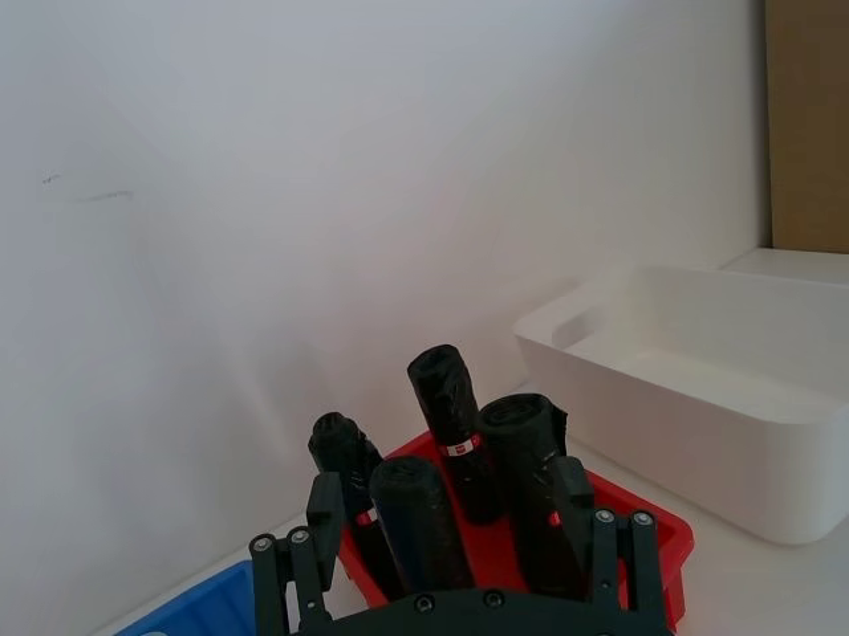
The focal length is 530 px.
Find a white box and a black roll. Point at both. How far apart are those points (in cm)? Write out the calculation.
White box: at (706, 378), depth ≈ 54.8 cm
Black roll: at (407, 486), depth ≈ 27.6 cm
Difference across the image ≈ 30.5 cm
Depth difference = 54.8 - 27.6 = 27.2 cm
Total distance = √(difference across the image² + depth difference²) = √(30.5² + 27.2²) = 40.9 cm
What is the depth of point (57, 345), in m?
0.415
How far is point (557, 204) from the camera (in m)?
0.637
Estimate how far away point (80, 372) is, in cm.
42.5
